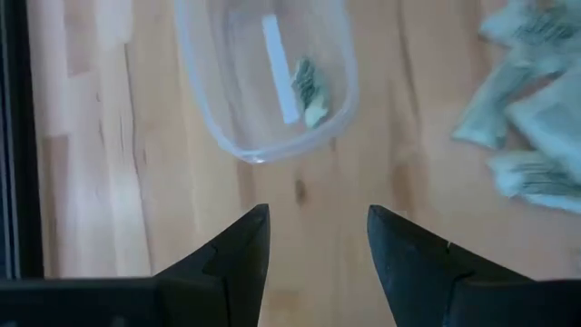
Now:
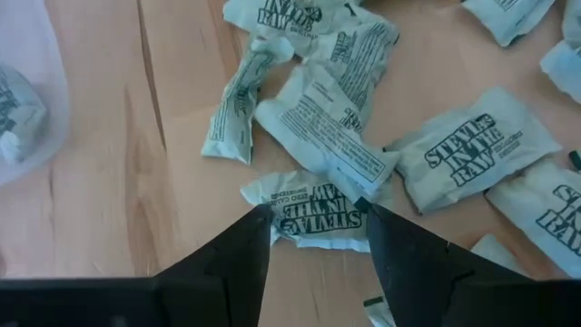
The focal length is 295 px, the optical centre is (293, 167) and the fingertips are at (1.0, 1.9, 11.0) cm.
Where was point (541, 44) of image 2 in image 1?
out of view
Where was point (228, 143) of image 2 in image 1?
[478, 132]
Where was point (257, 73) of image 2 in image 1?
[517, 82]
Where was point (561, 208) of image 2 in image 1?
out of view
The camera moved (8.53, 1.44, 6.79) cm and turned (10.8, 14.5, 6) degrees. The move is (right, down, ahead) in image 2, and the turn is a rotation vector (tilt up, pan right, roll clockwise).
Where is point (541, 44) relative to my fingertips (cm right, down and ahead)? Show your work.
In image 1: out of view, so can't triangulate
Depth by eye: about 11.8 cm
Right of the camera: about 10.1 cm
Down from the camera: about -5.0 cm
Offset = (right, down, depth) - fingertips = (10.1, -5.0, 11.8) - (1.0, 1.9, 11.0) = (9.1, -6.9, 0.8) cm
Between the fingers? no
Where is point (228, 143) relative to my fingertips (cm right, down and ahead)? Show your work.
In image 1: (478, 132)
Lens distortion: small
Corrected for the turn = (478, 132) rotated by (-10.8, -14.5, -6) degrees = (384, 175)
Parallax in x = 384 - 228 = 156 px
Pixels from centre = 384 - 293 = 91 px
Depth = (focal length * move right - pixels from centre * move ahead) / parallax = (295 * 8.53 - 91 * 6.79) / 156 = (2516.35 - 617.89) / 156 = 1898.46 / 156 = 12.2 cm
Right of the camera = (x - centre x) * depth / focal length = (228 - 293) * 12.2 / 295 = -2.7 cm
Down from the camera = (y - centre y) * depth / focal length = (143 - 167) * 12.2 / 295 = -1.0 cm
Offset = (right, down, depth) - fingertips = (-2.7, -1.0, 12.2) - (1.0, 1.9, 11.0) = (-3.7, -2.9, 1.2) cm
Between the fingers? no
